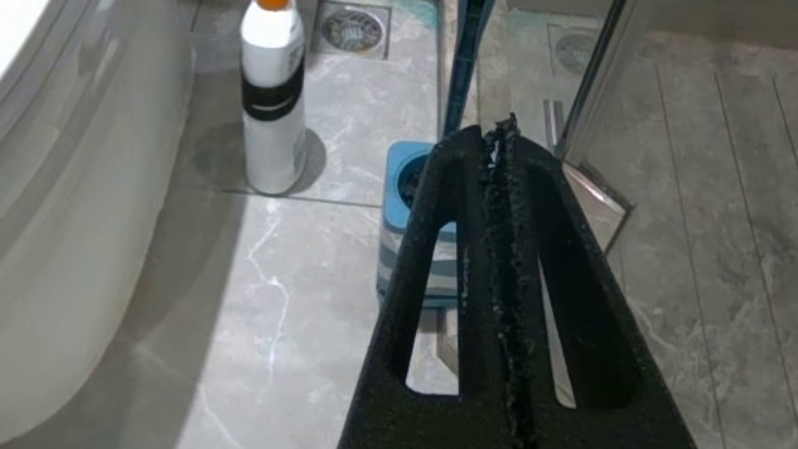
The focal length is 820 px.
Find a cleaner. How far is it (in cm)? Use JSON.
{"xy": [269, 32], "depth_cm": 74.9}
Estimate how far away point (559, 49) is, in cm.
104.0
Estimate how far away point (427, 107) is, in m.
1.010
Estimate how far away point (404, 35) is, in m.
1.081
